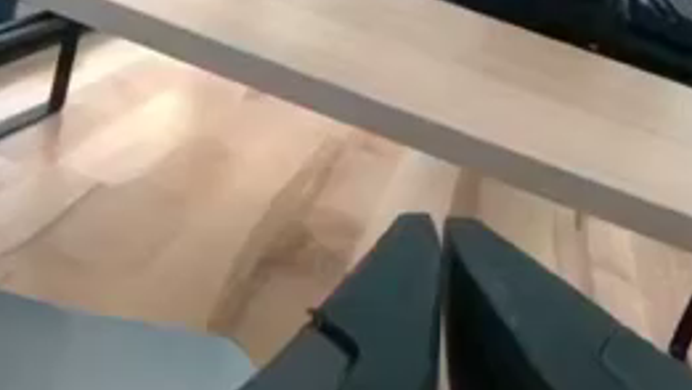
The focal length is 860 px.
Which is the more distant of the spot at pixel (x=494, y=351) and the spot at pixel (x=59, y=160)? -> The spot at pixel (x=59, y=160).
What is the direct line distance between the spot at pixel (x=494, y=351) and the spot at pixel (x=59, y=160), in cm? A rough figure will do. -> 44 centimeters.
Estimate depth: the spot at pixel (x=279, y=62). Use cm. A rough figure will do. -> 31 centimeters.
